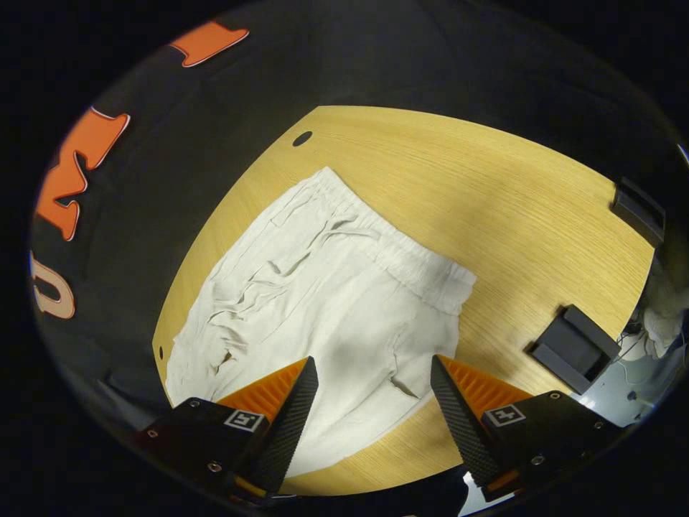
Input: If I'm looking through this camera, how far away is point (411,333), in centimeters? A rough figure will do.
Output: approximately 17 cm
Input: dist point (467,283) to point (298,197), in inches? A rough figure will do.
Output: approximately 10 in
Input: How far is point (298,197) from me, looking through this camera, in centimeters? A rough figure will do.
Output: approximately 33 cm
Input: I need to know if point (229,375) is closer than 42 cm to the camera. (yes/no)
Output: yes
